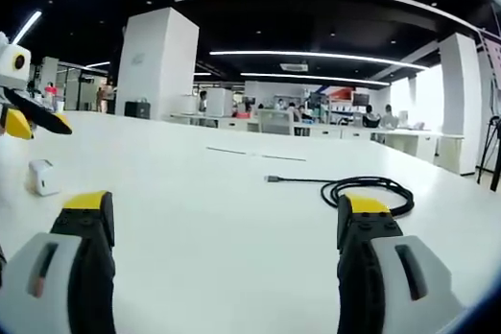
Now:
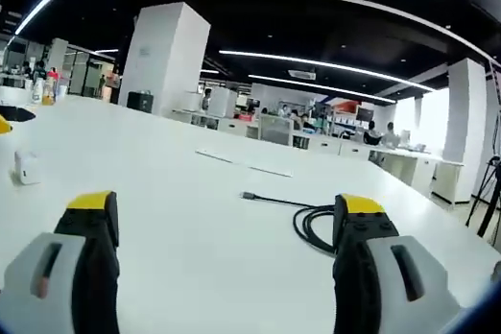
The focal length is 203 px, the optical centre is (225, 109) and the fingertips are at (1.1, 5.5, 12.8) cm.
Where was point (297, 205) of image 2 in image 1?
[320, 182]
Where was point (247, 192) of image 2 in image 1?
[270, 175]
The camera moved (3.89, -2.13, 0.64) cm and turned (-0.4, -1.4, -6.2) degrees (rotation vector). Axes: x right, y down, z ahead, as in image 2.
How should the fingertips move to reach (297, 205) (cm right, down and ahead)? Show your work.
In image 1: (320, 182)
Lens distortion: too large to triangulate
Estimated depth ≈ 32.3 cm
Right of the camera ≈ 13.0 cm
Down from the camera ≈ 17.6 cm
Offset = (right, down, depth) − fingertips = (13.0, 17.6, 32.3) − (1.1, 5.5, 12.8) = (11.9, 12.1, 19.5) cm
Between the fingers? no
